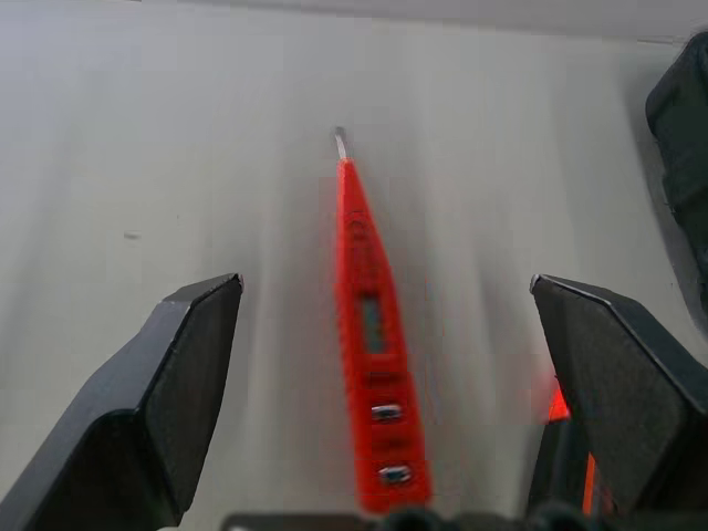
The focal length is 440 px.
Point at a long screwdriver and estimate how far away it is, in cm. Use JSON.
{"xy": [392, 467], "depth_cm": 9.9}
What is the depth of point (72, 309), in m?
0.117
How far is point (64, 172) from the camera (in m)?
0.135
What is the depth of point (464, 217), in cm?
14.5
